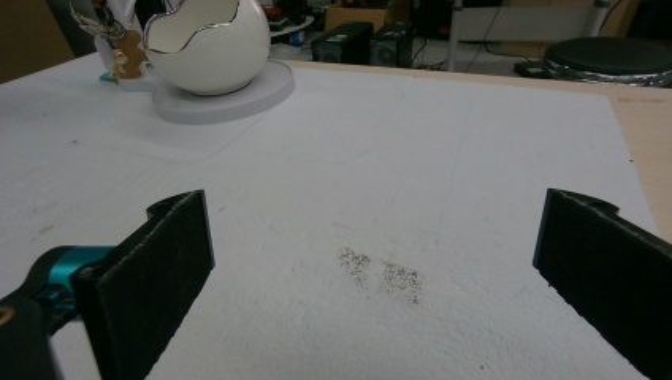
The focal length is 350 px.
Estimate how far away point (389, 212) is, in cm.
23.4
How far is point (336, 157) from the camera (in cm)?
29.3
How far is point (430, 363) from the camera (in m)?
0.155
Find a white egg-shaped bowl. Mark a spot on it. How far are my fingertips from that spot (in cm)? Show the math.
Where the fingertips would meet: at (363, 209), depth ≈ 11.2 cm
White egg-shaped bowl: at (206, 41), depth ≈ 32.5 cm
Forward = object depth - fingertip depth = 32.5 - 11.2 = 21.3 cm
Right of the fingertips ≈ -13.1 cm
Down from the fingertips ≈ -14.7 cm
Distance = sqrt(forward^2 + right^2 + down^2) = sqrt(21.3^2 + (-13.1)^2 + (-14.7)^2) = 29.0 cm
